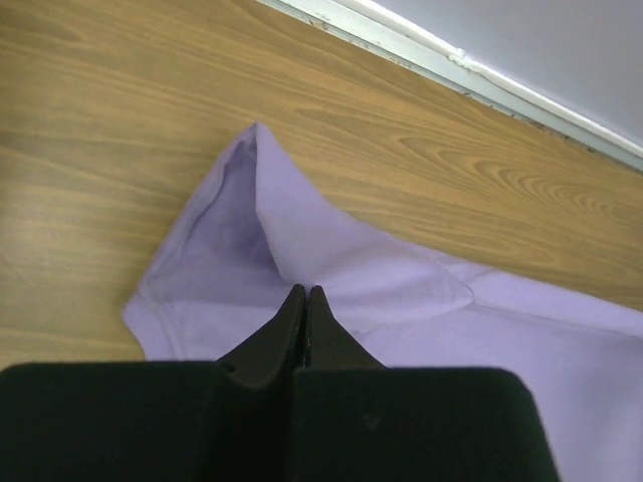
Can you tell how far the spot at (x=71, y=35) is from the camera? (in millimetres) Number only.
243
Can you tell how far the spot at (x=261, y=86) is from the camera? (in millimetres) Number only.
298
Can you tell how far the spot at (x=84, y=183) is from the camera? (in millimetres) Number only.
248
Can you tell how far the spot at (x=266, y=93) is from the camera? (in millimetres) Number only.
299
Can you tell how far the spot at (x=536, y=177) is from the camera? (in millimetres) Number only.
438
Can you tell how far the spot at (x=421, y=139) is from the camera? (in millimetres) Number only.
366
